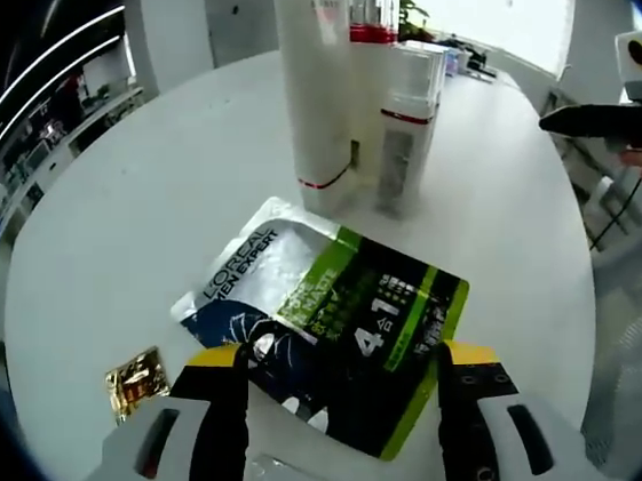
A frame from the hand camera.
What is the direct line distance between pixel (296, 103) and pixel (261, 150)?
1) 0.151 meters 2) 0.089 meters

1

What's the straight distance from pixel (480, 275) over to pixel (253, 440)?
1) 0.043 meters 2) 0.173 meters 3) 0.069 meters 4) 0.109 meters

2

Which one is more distant from the lens: pixel (296, 103) or pixel (318, 210)?
1) pixel (296, 103) 2) pixel (318, 210)

2

Give me the depth of pixel (128, 216).
1) 0.206 meters 2) 0.375 meters

1

Checking: how far is pixel (131, 277) from my camera right now?
1) 0.301 meters 2) 0.157 meters

2

Give an estimate of the distance between pixel (128, 216) and pixel (318, 210).
1) 0.216 meters 2) 0.142 meters 3) 0.093 meters 4) 0.061 meters

1

Next: pixel (480, 275) or pixel (253, 440), which is closer to the camera?
1) pixel (480, 275) 2) pixel (253, 440)

2

Tell me how far into the scene pixel (261, 150) sits, measured from the camera.
1) 2.295 meters 2) 0.248 meters 3) 0.521 meters 4) 1.093 meters

2

